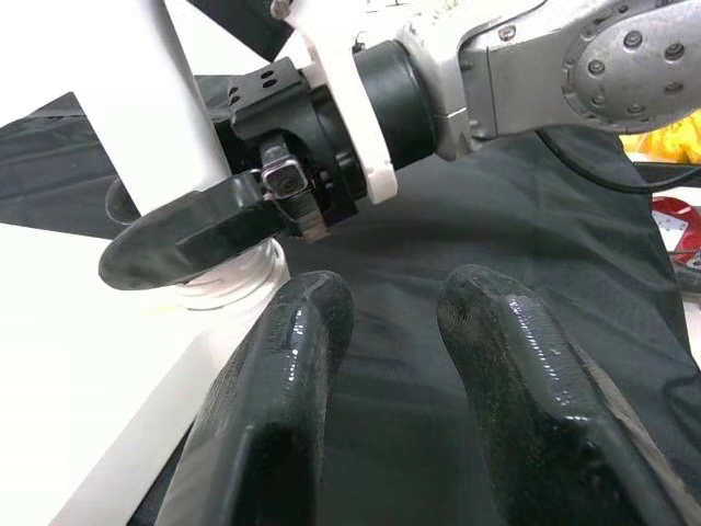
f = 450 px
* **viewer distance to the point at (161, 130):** 5.1 in.
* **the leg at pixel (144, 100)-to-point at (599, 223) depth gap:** 4.7 in.
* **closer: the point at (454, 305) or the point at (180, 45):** The point at (454, 305).
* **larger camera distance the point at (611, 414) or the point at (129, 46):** The point at (129, 46).
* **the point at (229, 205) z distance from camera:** 5.1 in.
